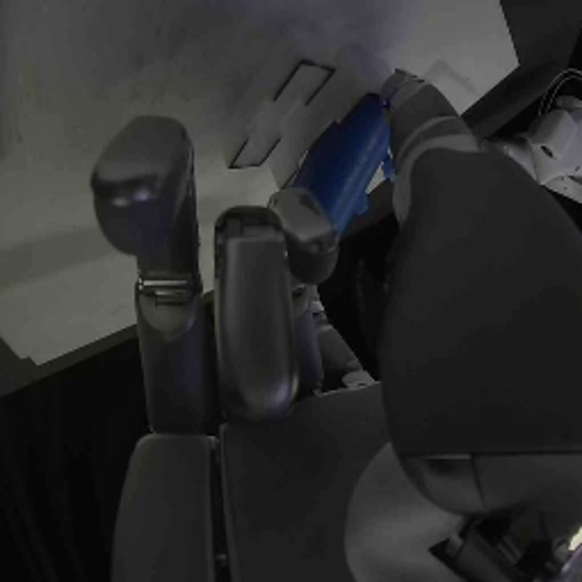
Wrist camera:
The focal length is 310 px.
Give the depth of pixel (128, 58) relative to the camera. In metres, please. 0.070m
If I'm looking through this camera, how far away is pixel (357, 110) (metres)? 0.119m
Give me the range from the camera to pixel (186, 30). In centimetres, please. 7.1cm
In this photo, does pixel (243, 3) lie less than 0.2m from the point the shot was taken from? Yes
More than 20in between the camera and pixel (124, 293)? No
